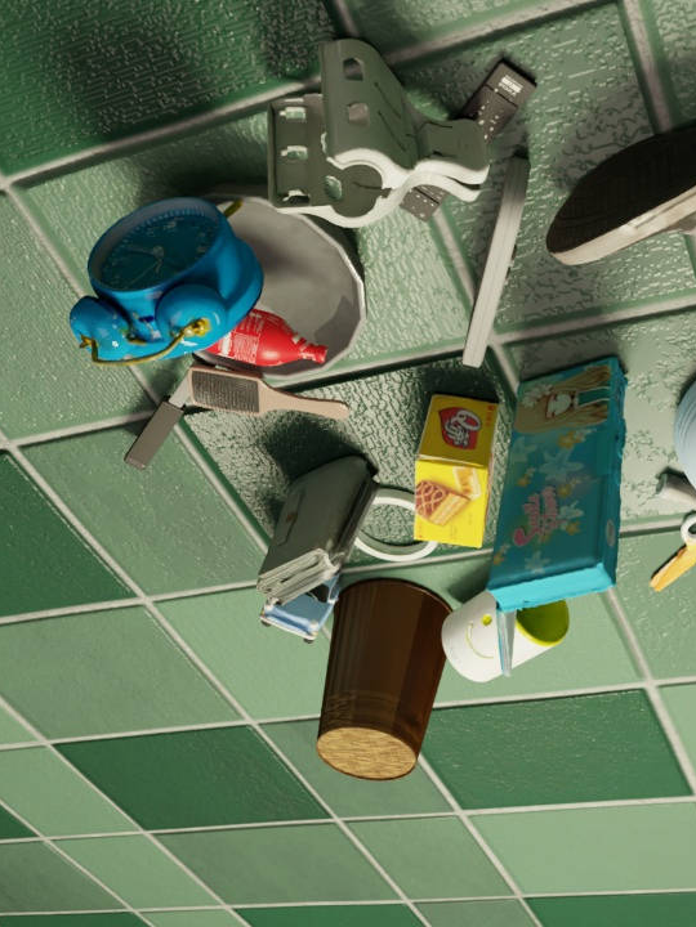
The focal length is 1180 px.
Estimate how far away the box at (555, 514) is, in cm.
93.0
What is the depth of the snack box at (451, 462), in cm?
102.2
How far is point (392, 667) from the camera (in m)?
1.137
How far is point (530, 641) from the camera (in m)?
1.136
